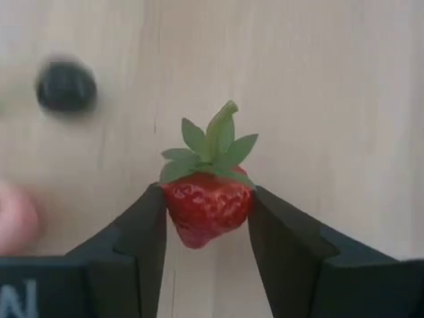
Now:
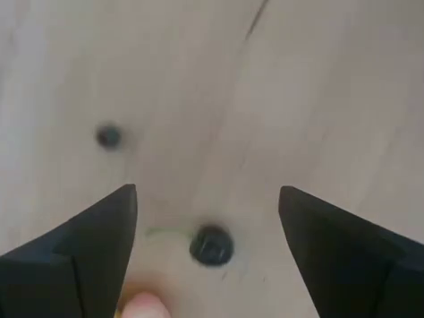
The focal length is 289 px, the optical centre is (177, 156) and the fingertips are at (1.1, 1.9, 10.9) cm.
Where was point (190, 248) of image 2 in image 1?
[37, 94]
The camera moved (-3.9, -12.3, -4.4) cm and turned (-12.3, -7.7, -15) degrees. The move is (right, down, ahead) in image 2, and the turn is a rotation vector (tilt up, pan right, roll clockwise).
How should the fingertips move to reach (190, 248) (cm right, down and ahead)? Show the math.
Same point in image 1: (37, 94)
Lens distortion: small
Without the rotation = (37, 94) rotated by (12.3, 7.7, 15) degrees = (102, -1)
Parallax in y = -1 - 248 = -249 px
Pixels from centre = -1 - 156 = -157 px
Depth = (focal length * move down - pixels from centre * move ahead) / parallax = (289 * (-12.3) - (-157) * (-4.4)) / (-249) = (-3554.7 - 690.8) / (-249) = -4245.5 / (-249) = 17.1 cm
Right of the camera = (x - centre x) * depth / focal length = (190 - 177) * 17.1 / 289 = 0.8 cm
Down from the camera = (y - centre y) * depth / focal length = (248 - 156) * 17.1 / 289 = 5.4 cm
From the fingertips = (right, down, depth) - fingertips = (0.8, 5.4, 17.1) - (1.1, 1.9, 10.9) = (-0.3, 3.5, 6.2) cm
Is that point where the fingertips would close? no
